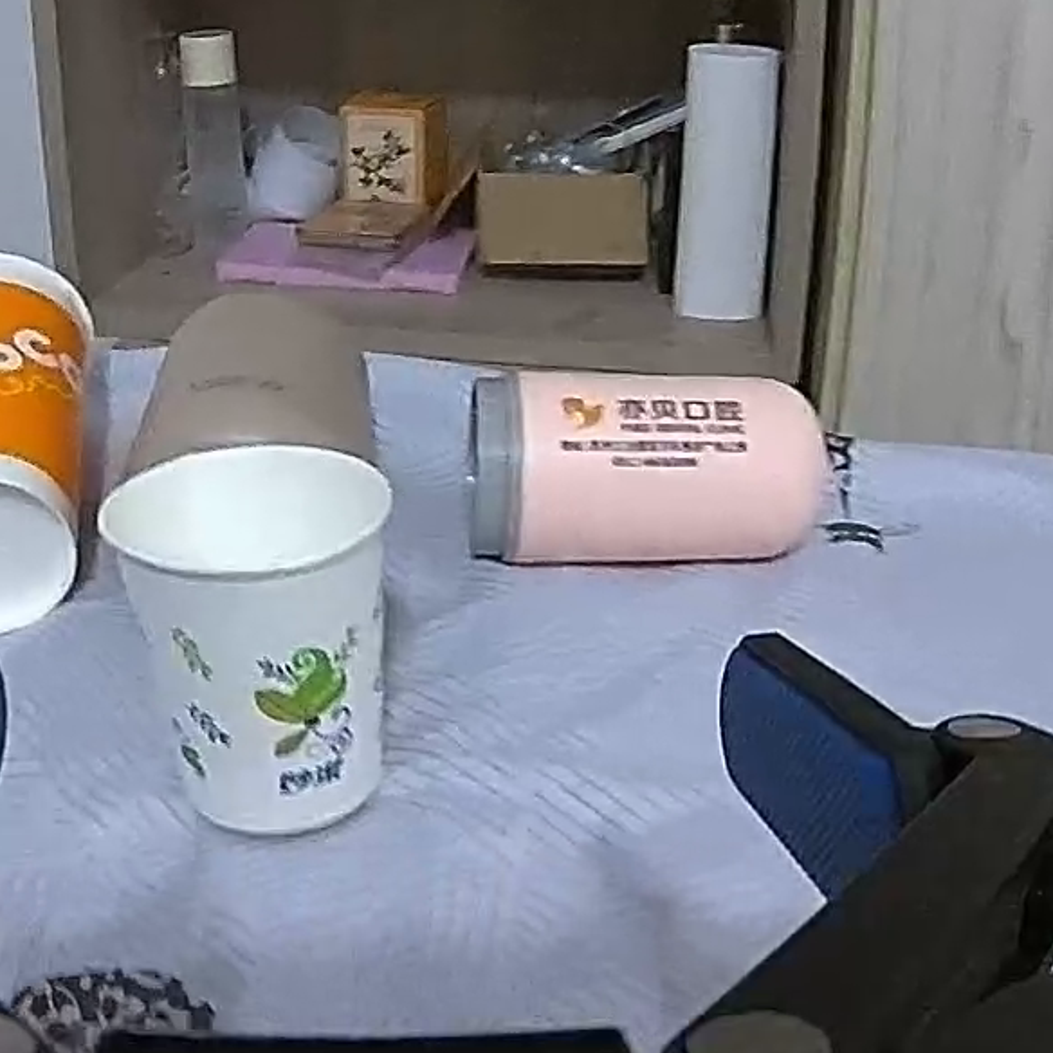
<question>If you swept your eyes up from the bottom edge of the picture, which of the pink tumbler at pixel (653,466) or the white paper cup at pixel (269,646) would you come to first?</question>
<answer>the white paper cup</answer>
<question>If a tracker's offset is estimated x minus true x (rightward positive), and it put the estimate on the pink tumbler at pixel (653,466) when the truth was the white paper cup at pixel (269,646), is the offset negative or positive?</question>
<answer>positive</answer>
<question>If this camera image were flipped horizontally once, which side of the pink tumbler at pixel (653,466) would the white paper cup at pixel (269,646) be on: right or left?</question>
<answer>right</answer>
